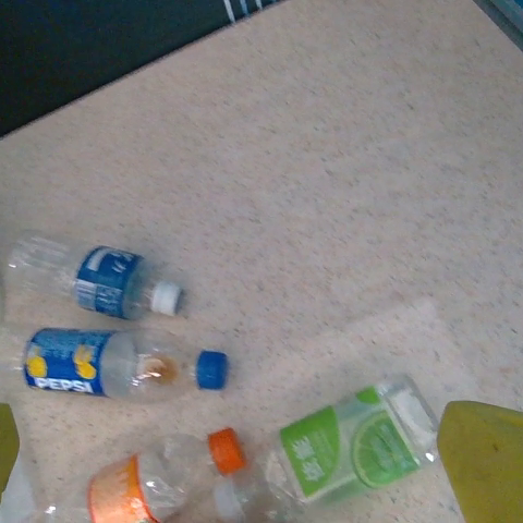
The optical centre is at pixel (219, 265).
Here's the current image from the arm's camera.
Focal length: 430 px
Express the green lime label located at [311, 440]'s location in a fingertip-centered frame whose axes match the camera (x right, y down, z forward). Units: centimeters.
(5.9, 8.0, 18.5)
